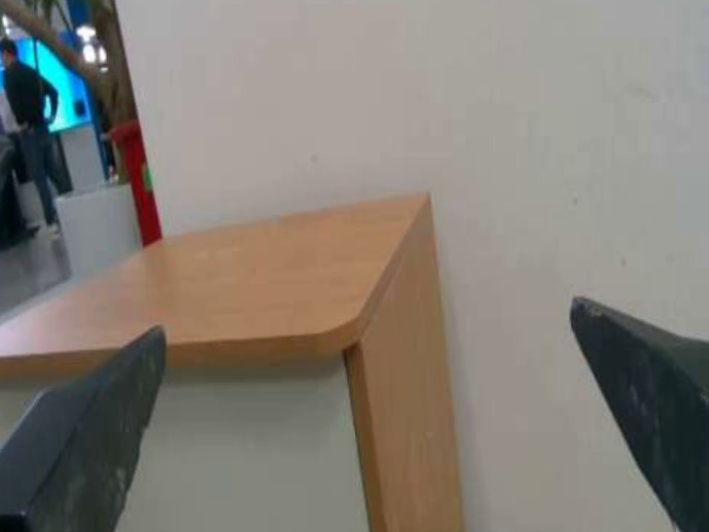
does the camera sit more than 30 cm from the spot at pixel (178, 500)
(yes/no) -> Yes.
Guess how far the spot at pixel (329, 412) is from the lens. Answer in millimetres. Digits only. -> 364
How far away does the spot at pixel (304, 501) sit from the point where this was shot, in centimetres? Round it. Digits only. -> 40
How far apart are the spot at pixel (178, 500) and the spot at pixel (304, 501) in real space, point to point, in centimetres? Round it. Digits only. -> 12
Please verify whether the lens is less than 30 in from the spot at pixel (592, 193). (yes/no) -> Yes.
